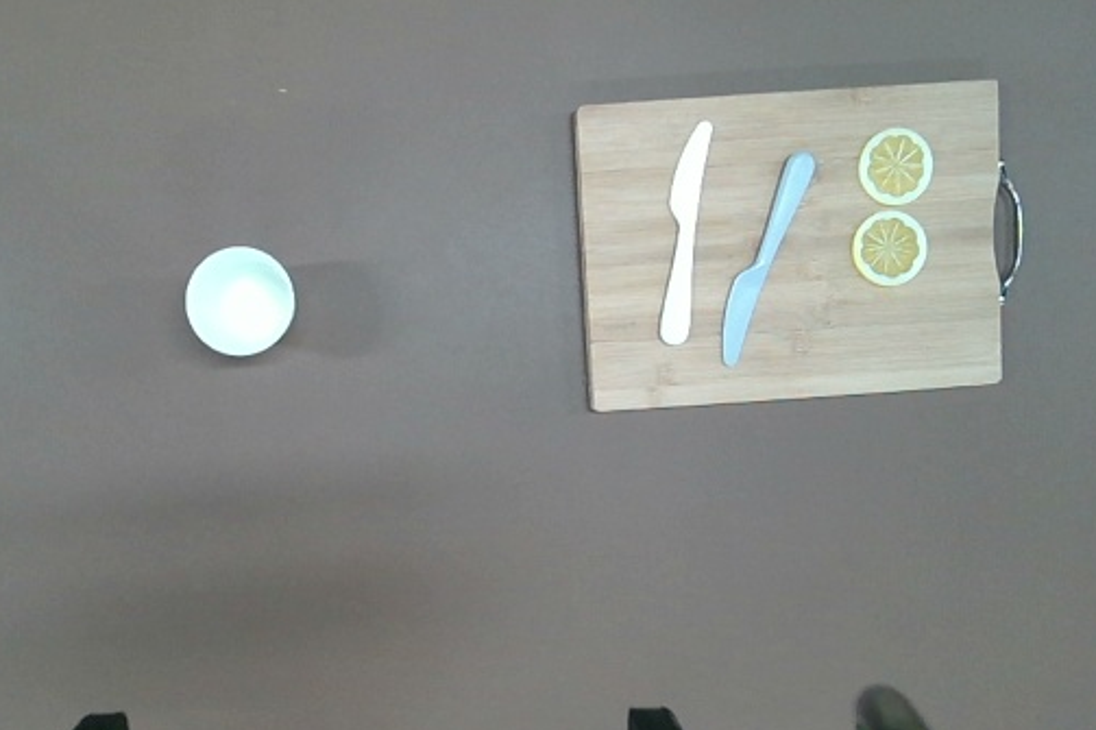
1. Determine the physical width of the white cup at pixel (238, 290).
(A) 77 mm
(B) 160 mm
(A)
